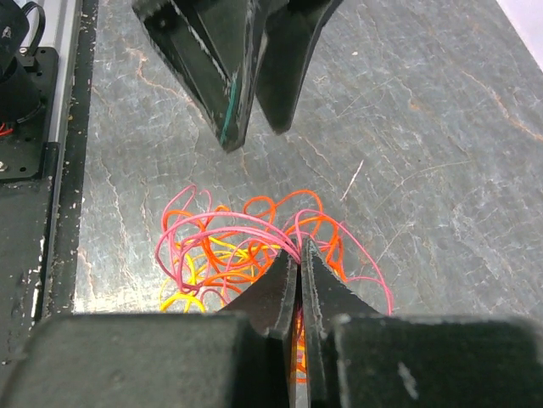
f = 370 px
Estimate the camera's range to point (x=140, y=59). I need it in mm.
about 521mm

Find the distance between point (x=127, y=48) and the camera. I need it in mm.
about 528mm

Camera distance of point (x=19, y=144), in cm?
about 43.3cm

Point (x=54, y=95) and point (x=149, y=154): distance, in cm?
about 14.9cm

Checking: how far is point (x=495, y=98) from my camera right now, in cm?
about 54.3cm

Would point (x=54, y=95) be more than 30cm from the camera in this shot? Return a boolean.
true

